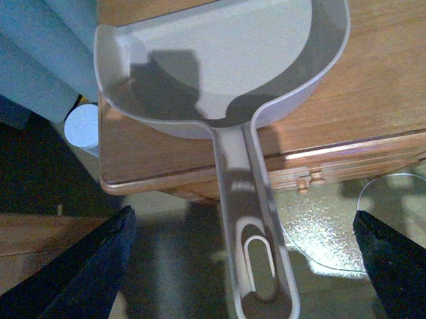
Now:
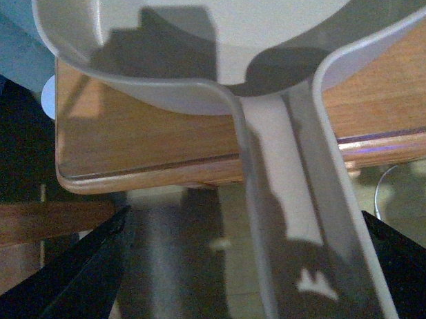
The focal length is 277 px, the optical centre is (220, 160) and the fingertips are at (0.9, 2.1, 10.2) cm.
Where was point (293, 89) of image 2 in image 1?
[246, 123]
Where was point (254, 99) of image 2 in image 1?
[225, 129]
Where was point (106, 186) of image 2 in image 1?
[135, 188]
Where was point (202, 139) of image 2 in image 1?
[198, 155]
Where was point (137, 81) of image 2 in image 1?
[156, 121]
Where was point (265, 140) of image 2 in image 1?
[230, 156]
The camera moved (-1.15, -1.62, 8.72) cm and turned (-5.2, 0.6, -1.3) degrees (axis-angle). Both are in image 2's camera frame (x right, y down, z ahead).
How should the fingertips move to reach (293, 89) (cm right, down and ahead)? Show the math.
Match in image 1: (246, 123)
Lens distortion: small
Without the rotation = (246, 123) rotated by (5.2, -0.6, 1.3) degrees = (245, 98)
Parallax in x = 245 - 293 = -48 px
Pixels from centre = 245 - 220 = 25 px
Depth = (focal length * move right - pixels from centre * move ahead) / parallax = (277 * (-1.15) - 25 * 8.72) / (-48) = (-318.55 - 218) / (-48) = -536.55 / (-48) = 11.2 cm
Right of the camera = (x - centre x) * depth / focal length = (293 - 220) * 11.2 / 277 = 3.0 cm
Down from the camera = (y - centre y) * depth / focal length = (89 - 160) * 11.2 / 277 = -2.9 cm
From the fingertips = (right, down, depth) - fingertips = (3.0, -2.9, 11.2) - (0.9, 2.1, 10.2) = (2.1, -5.0, 1.0) cm
Between the fingers? no
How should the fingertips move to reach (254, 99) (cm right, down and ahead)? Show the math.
Match in image 1: (225, 129)
Lens distortion: small
Without the rotation = (225, 129) rotated by (5.2, -0.6, 1.3) degrees = (223, 103)
Parallax in x = 223 - 254 = -31 px
Pixels from centre = 223 - 220 = 3 px
Depth = (focal length * move right - pixels from centre * move ahead) / parallax = (277 * (-1.15) - 3 * 8.72) / (-31) = (-318.55 - 26.16) / (-31) = -344.71 / (-31) = 11.1 cm
Right of the camera = (x - centre x) * depth / focal length = (254 - 220) * 11.1 / 277 = 1.4 cm
Down from the camera = (y - centre y) * depth / focal length = (99 - 160) * 11.1 / 277 = -2.4 cm
From the fingertips = (right, down, depth) - fingertips = (1.4, -2.4, 11.1) - (0.9, 2.1, 10.2) = (0.5, -4.5, 0.9) cm
Between the fingers? no
